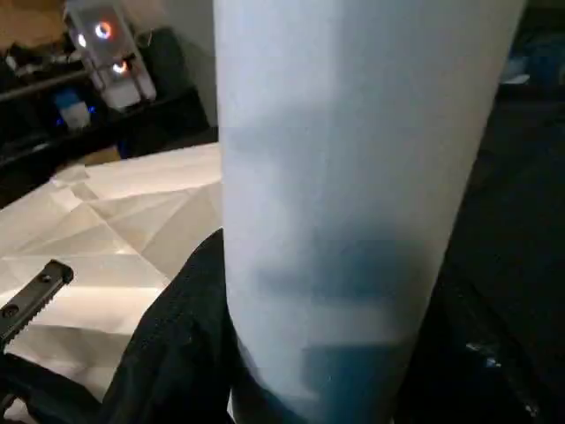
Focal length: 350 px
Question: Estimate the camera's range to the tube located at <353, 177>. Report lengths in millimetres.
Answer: approx. 48 mm

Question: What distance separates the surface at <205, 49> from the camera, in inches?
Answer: approx. 54.4 in

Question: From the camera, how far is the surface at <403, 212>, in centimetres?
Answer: approx. 5.1 cm

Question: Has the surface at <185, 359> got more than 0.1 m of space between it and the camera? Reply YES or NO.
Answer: NO

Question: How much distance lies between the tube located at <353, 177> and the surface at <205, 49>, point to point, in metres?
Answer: approx. 1.517 m

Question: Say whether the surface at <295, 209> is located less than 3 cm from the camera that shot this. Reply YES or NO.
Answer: NO

